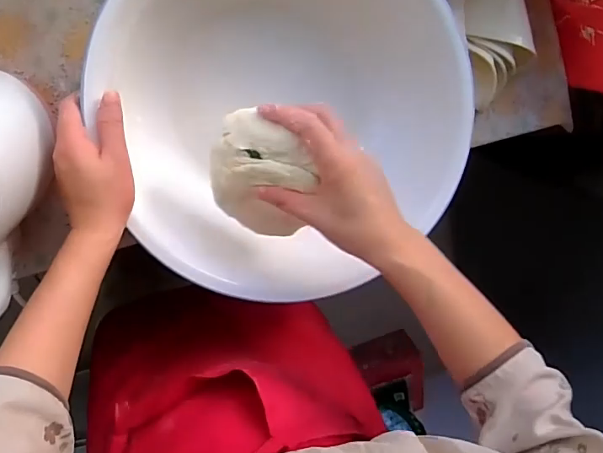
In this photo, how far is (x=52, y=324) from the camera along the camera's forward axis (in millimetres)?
347

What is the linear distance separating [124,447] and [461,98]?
1.469 ft

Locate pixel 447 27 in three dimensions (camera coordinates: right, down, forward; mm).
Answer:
(144, -178, 441)

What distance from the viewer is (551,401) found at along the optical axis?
0.363 m

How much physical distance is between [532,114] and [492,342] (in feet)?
1.221

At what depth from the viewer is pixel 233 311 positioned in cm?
57.3

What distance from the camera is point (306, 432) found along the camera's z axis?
1.394ft

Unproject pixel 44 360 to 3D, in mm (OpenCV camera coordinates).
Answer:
(-184, 99, 336)

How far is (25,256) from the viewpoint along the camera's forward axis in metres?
0.503

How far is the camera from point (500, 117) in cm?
61.8

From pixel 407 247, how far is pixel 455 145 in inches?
5.83

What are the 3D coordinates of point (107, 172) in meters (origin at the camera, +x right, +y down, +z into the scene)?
(-0.150, -0.044, 0.384)

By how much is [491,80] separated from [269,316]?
0.375 metres

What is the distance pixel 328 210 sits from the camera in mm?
390

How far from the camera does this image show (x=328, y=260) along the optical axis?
49.7 cm

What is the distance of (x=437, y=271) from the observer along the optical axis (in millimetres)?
387
